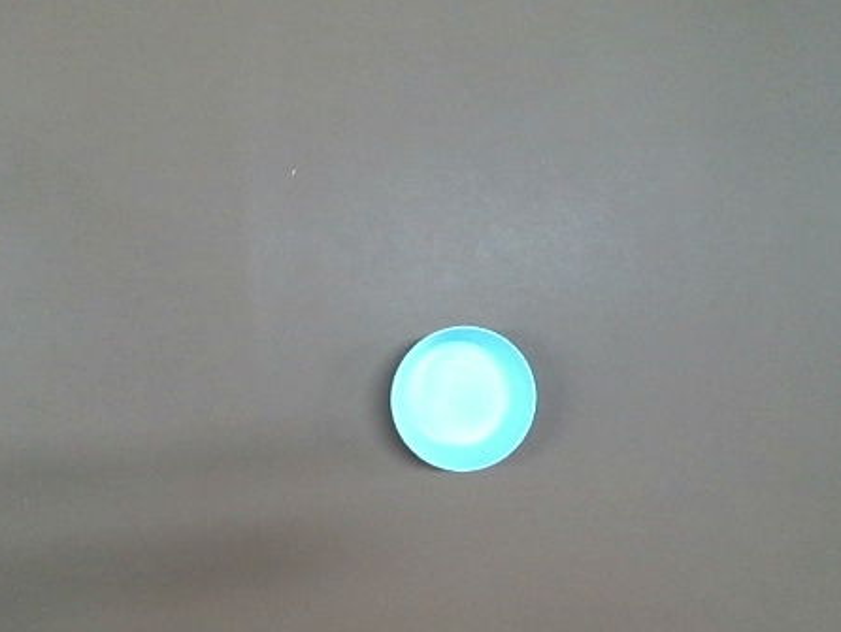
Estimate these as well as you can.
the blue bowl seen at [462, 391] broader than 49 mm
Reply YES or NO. YES.
